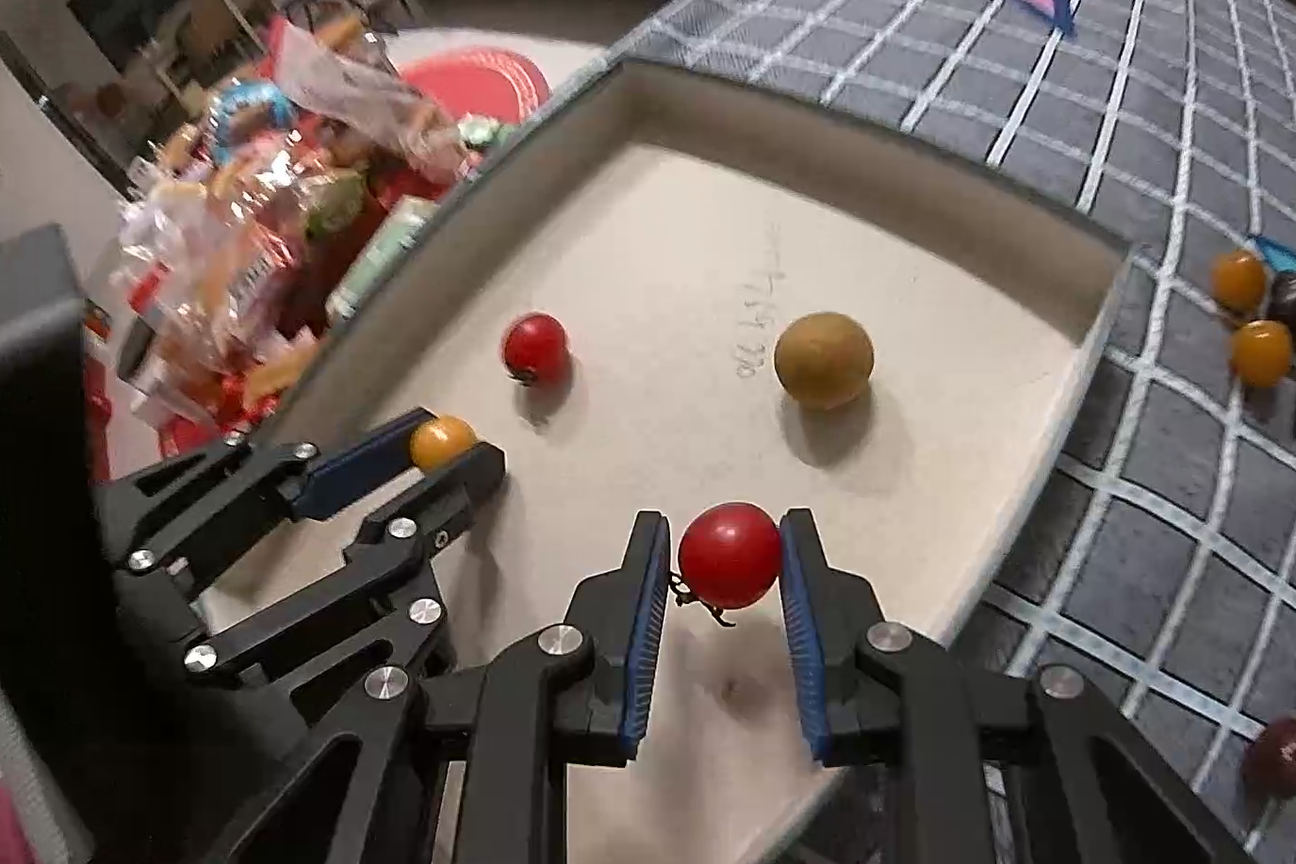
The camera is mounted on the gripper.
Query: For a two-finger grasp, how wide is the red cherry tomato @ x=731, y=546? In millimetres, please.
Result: Approximately 22 millimetres.
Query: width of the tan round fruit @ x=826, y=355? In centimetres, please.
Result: It's about 2.6 centimetres across.
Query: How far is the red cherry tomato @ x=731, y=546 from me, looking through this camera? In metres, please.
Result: Maybe 0.109 metres.
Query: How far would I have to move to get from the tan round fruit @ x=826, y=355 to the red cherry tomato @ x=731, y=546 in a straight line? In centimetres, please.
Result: The distance is about 5.8 centimetres.
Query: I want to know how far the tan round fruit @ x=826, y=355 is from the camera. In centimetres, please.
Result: It's about 14.5 centimetres away.
